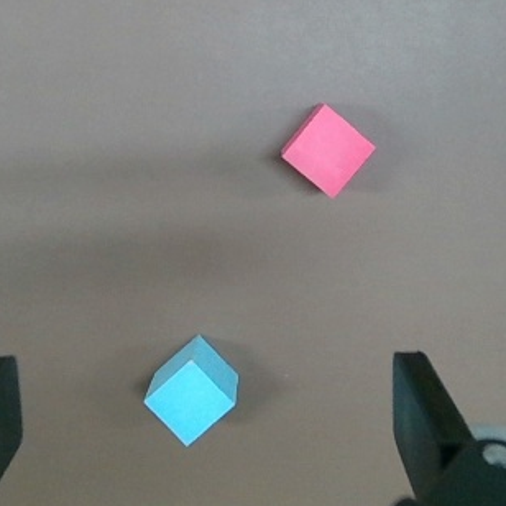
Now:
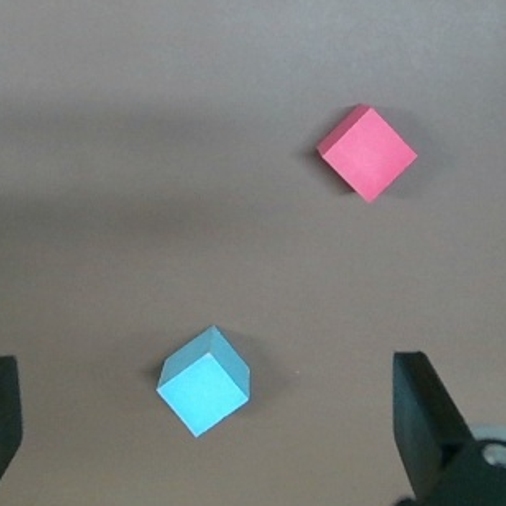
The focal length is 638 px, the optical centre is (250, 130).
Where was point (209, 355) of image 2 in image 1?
[192, 363]
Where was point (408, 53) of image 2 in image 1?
[362, 49]
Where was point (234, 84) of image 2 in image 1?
[195, 96]
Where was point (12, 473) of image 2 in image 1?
[16, 499]
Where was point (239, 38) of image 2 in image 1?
[196, 51]
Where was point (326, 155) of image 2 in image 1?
[285, 155]
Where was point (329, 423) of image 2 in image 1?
[323, 424]
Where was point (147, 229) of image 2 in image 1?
[124, 244]
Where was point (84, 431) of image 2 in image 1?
[82, 450]
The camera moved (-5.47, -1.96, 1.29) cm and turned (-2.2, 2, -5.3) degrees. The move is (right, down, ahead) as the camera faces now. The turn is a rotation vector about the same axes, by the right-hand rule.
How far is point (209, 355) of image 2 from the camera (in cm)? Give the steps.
Same point in image 1: (192, 363)
Lens distortion: small
With the camera's turn undone = (192, 363) rotated by (2.2, -2, 5.3) degrees = (150, 329)
Shift in x = 150 − 209 = -59 px
Pixels from centre = 150 − 250 = -100 px
Depth = (focal length × move right − pixels from centre × move ahead) / shift = (638 × (-5.47) − (-100) × 1.29) / (-59) = (-3489.86 − (-129)) / (-59) = -3360.86 / (-59) = 57.0 cm
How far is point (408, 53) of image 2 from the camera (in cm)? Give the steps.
Same point in image 1: (362, 49)
Lens distortion: small
With the camera's turn undone = (362, 49) rotated by (2.2, -2, 5.3) degrees = (348, 34)
Shift in x = 348 − 408 = -60 px
Pixels from centre = 348 − 250 = 98 px
Depth = (focal length × move right − pixels from centre × move ahead) / shift = (638 × (-5.47) − 98 × 1.29) / (-60) = (-3489.86 − 126.42) / (-60) = -3616.28 / (-60) = 60.3 cm
